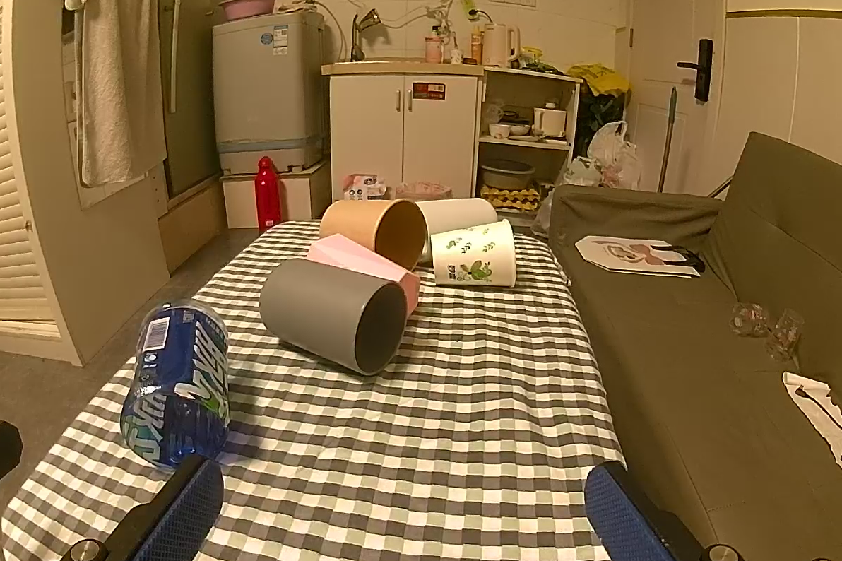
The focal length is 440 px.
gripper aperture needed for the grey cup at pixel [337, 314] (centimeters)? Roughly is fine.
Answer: 7 centimeters
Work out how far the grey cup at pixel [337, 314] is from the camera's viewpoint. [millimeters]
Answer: 294 millimeters
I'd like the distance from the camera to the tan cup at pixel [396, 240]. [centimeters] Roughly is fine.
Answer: 48 centimeters
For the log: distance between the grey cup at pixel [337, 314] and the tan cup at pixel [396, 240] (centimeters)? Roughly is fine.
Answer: 21 centimeters
